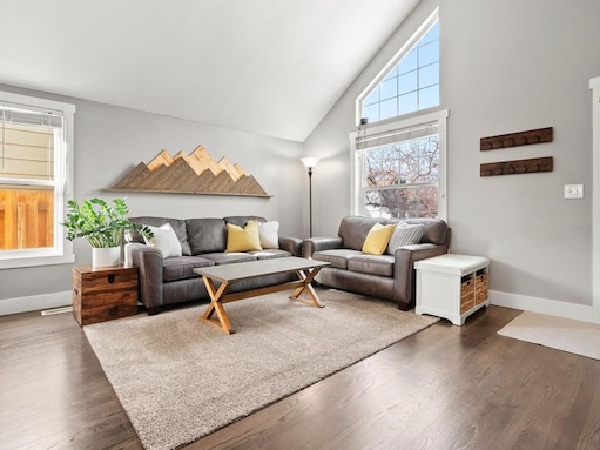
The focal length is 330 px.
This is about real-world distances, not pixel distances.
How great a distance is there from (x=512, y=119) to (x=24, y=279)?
16.6 feet

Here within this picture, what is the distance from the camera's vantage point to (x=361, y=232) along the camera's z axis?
426 centimetres

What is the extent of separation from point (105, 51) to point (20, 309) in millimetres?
2598

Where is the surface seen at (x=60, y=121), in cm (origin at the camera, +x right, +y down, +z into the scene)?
(-248, -107, 322)

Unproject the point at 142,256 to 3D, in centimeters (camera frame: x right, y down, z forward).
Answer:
(-143, 29, 291)

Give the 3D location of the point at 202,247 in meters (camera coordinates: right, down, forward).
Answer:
(-1.18, 0.27, 3.91)

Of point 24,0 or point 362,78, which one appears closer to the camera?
point 24,0

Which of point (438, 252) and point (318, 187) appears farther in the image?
point (318, 187)

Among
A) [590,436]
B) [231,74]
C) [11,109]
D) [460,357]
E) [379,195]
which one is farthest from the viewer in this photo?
[379,195]

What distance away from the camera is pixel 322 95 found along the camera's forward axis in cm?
480

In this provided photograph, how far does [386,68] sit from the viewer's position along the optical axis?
449 centimetres

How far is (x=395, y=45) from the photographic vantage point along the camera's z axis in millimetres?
4373

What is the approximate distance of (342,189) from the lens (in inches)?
197

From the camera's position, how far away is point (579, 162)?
311 cm

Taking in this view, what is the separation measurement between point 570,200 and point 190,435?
3.57 metres

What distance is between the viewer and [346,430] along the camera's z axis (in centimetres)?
148

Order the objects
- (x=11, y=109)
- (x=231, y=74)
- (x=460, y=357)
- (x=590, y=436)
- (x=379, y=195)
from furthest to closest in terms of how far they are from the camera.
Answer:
1. (x=379, y=195)
2. (x=231, y=74)
3. (x=11, y=109)
4. (x=460, y=357)
5. (x=590, y=436)

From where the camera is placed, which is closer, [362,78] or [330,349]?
[330,349]

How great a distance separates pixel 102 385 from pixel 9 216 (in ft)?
7.74

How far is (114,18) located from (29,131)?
1446 mm

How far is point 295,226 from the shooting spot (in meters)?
5.52

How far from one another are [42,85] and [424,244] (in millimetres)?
4135

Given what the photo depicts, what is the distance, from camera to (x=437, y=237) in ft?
12.1
